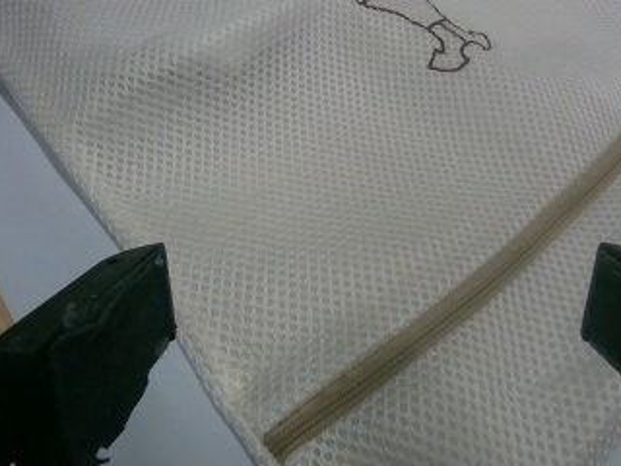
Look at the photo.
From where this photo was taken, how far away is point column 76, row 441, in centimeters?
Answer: It's roughly 6.3 cm from the lens.
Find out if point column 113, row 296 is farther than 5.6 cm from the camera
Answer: Yes.
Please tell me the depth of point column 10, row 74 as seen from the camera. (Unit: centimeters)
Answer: I'd estimate 21.2 cm.
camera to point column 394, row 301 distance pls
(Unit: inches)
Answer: About 6.3 in from the camera.
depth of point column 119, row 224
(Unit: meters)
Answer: Maybe 0.177 m.
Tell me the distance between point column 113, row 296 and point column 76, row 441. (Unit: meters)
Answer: Approximately 0.022 m.
